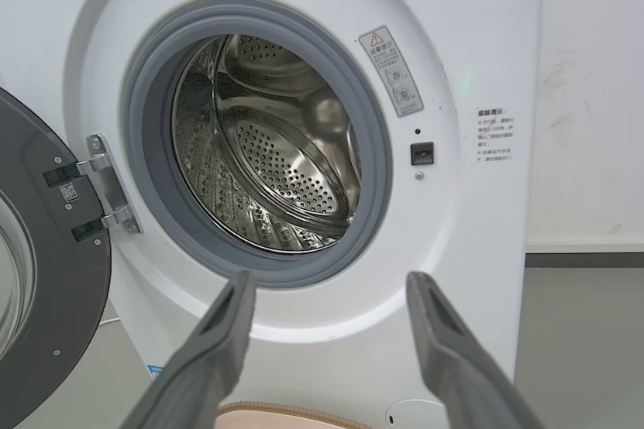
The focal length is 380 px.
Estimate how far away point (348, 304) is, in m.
0.498
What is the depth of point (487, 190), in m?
0.359
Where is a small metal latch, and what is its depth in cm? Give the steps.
Position in the image: (97, 169)
Opposite edges: (86, 143), (119, 224)
Size in the image = √((119 - 86)² + (224 - 143)²) = 87 px
Physical size ≈ 11.2 cm
Depth = focal length · physical size / size in the image = 380 · 11.2 / 87 = 48.9 cm
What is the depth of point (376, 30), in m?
0.336
